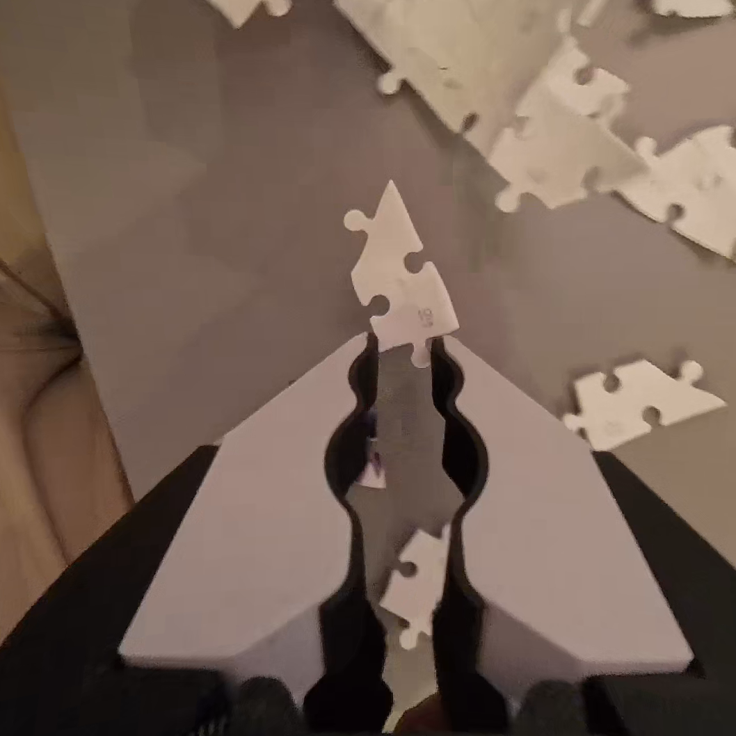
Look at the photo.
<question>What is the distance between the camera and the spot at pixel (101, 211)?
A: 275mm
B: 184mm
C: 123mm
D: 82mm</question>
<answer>B</answer>
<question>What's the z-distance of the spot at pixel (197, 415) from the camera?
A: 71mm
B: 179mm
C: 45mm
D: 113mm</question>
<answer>B</answer>
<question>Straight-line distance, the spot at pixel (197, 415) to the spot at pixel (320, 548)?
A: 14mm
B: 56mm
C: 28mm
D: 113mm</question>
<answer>D</answer>
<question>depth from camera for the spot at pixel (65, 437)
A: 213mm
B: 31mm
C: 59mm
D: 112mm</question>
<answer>A</answer>
